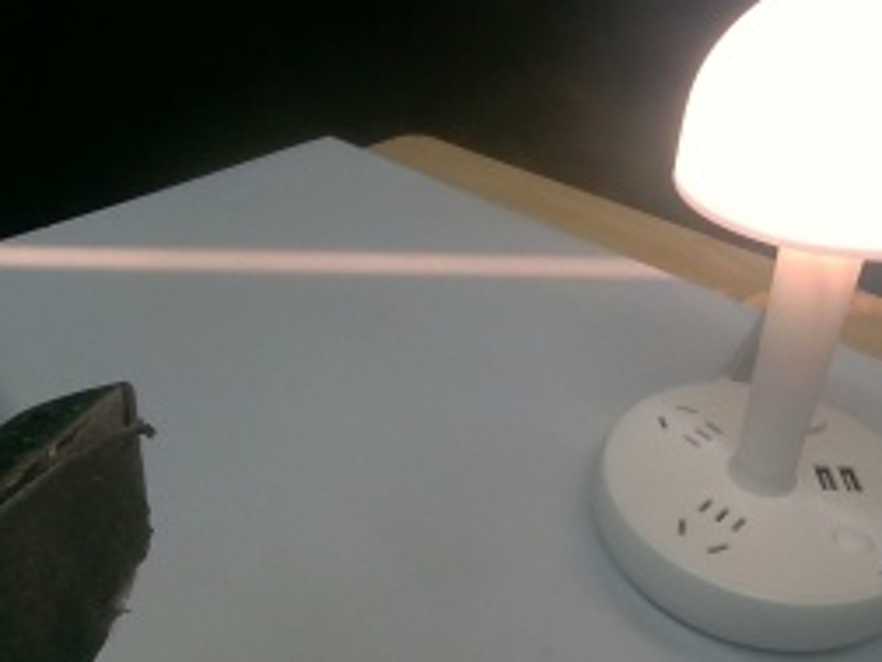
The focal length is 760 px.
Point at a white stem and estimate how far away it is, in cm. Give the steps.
Pixel: (817, 278)
Edges: (758, 363), (823, 379)
Size in the image = √((823 - 758)² + (379 - 363)²) = 67 px
Actual size ≈ 2.0 cm
Depth = focal length · actual size / size in the image = 760 · 2.0 / 67 = 22.7 cm
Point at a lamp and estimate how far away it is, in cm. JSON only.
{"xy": [866, 134], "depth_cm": 17.4}
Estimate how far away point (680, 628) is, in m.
0.262
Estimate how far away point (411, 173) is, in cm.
60.3
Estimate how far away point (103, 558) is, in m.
0.079
